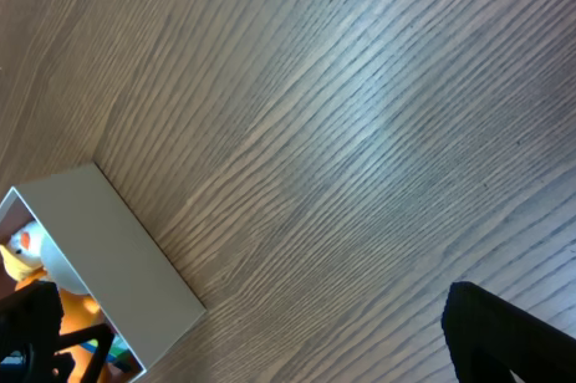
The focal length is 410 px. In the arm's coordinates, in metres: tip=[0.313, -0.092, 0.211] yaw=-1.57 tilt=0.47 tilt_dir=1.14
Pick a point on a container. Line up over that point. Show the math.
Container: at (102, 246)
Spot straight below the gripper: (377, 141)
Gap right in the image ~ -0.220 m
Gap up in the image ~ -0.107 m
Image right, in the arm's axes = (cos(yaw), sin(yaw)) = (cos(-1.57), sin(-1.57)) = (0.001, -1.000)
Image up, in the arm's axes = (-sin(yaw), cos(yaw)) = (1.000, 0.001)
Move = gap right * image right + gap up * image up = -0.220 * (0.001, -1.000) + (-0.107) * (1.000, 0.001) = (-0.107, 0.220) m
Goal = tip + move = (0.313, -0.092) + (-0.107, 0.220) = (0.206, 0.128) m
Distance to move = sqrt((-0.107)**2 + 0.220**2) = 0.245 m
Lined up already (within 0.02 m)? 0.245 >= 0.02, so no
